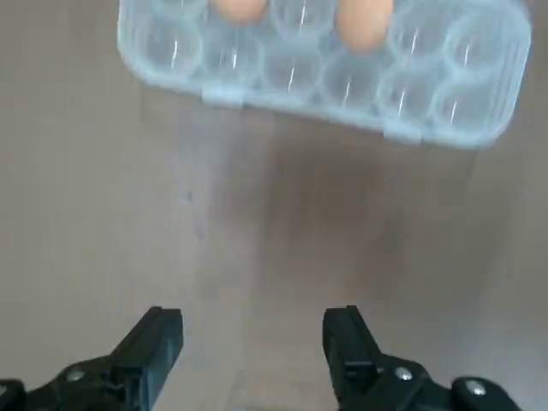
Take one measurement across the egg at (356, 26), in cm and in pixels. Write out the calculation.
Real span ≈ 3.7 cm
Edge pixels: (336, 26), (388, 26)
Span in pixels = 388 - 336 = 52 px
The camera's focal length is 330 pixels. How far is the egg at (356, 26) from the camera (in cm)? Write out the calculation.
Distance from the camera = focal length · real span / span in pixels = 330 · 3.7 / 52 = 23.5 cm
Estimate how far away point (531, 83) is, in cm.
29.3
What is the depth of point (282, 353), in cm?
32.0
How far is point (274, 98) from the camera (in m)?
0.255
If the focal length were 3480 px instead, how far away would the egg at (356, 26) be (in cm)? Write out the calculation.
Distance from the camera = focal length · real span / span in pixels = 3480 · 3.7 / 52 = 247.6 cm
